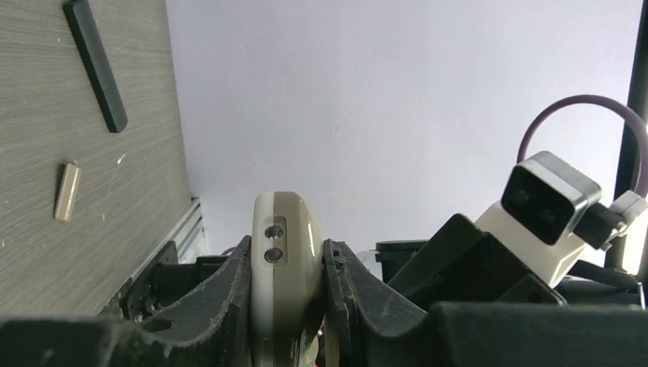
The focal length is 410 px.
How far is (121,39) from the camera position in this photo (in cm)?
53.5

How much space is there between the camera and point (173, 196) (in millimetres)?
720

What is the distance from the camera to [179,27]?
0.766 metres

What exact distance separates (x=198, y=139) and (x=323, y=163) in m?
0.265

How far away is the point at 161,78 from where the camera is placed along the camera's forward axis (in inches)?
27.13

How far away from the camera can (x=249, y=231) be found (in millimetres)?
901

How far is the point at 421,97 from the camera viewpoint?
0.846 metres

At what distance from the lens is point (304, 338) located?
0.113 meters

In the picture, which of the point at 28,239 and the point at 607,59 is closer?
the point at 28,239

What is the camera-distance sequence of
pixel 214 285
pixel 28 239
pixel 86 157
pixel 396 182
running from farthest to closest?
1. pixel 396 182
2. pixel 86 157
3. pixel 28 239
4. pixel 214 285

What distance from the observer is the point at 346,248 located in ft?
0.409

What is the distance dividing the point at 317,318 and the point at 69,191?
0.366 metres

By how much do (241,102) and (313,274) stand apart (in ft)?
2.448

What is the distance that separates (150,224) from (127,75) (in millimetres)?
218

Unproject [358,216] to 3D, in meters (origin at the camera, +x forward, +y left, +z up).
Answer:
(0.906, -0.076, -0.073)

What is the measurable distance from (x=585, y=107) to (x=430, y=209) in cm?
37.8

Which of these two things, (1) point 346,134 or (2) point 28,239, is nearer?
(2) point 28,239

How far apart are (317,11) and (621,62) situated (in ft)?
2.054

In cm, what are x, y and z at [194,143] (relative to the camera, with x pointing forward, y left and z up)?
(82.7, 26.8, 8.3)

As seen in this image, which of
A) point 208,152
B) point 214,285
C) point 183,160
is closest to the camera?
point 214,285

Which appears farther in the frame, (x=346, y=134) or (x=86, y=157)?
(x=346, y=134)

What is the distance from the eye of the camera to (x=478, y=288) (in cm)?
24.9

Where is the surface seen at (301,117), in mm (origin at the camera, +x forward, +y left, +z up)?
(837, 47, 135)
